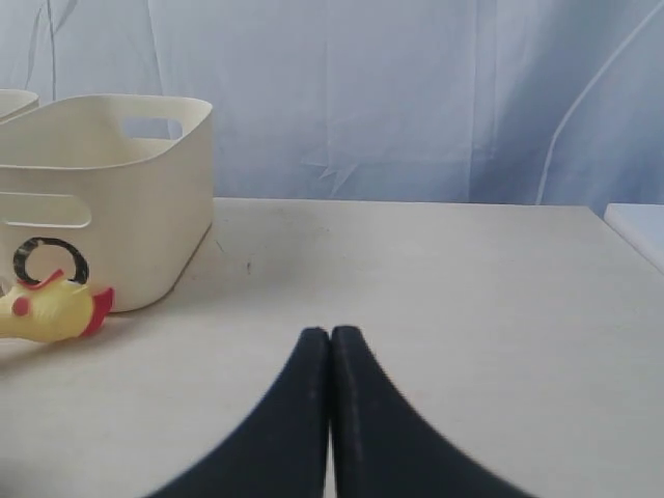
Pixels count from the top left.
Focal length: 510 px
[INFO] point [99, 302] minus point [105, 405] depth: 63mm
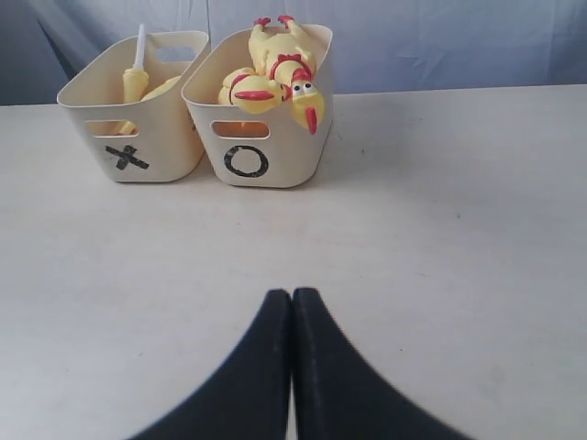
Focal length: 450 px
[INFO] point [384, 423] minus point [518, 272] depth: -422mm
